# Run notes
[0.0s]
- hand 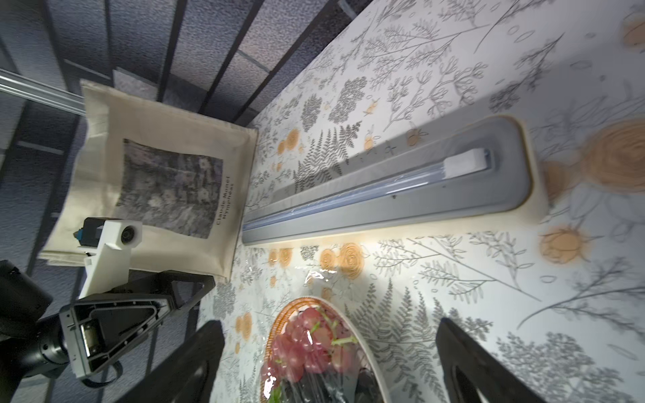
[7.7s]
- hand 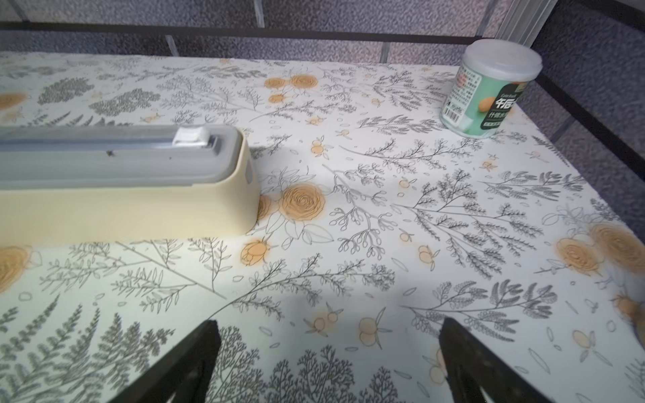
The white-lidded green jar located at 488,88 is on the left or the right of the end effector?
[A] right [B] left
A
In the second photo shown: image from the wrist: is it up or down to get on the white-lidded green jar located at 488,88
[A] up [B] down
A
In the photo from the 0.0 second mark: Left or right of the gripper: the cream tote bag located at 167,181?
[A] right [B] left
B
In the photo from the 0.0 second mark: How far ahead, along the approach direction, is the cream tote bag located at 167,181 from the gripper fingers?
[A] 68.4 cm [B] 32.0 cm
B
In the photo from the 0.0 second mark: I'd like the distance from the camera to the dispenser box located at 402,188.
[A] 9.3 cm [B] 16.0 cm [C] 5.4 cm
B
